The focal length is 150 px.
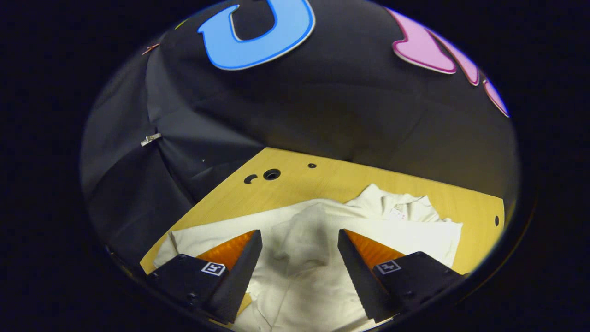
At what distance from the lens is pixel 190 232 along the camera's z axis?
0.847 feet

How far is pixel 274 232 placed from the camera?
0.912 feet

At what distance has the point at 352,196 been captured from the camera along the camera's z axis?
33.6cm

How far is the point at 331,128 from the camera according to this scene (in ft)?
1.14

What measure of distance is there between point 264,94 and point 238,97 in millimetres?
90

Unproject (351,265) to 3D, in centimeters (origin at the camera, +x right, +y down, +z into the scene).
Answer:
(4.4, 8.6, 8.9)

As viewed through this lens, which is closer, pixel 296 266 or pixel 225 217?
pixel 296 266

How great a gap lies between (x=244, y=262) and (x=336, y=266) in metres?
0.18

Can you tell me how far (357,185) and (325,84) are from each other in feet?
0.93

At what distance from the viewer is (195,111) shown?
436mm

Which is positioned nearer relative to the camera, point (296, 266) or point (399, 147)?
point (296, 266)

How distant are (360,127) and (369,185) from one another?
0.16 metres

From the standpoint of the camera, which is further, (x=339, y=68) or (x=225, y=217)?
(x=225, y=217)

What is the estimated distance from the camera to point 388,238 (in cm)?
21.8

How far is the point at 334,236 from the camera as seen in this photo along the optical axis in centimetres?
23.9

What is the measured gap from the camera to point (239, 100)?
1.190ft

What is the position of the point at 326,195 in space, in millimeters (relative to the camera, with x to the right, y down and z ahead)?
(74, 72, 354)

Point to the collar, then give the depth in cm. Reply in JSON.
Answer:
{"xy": [396, 208], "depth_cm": 27.0}
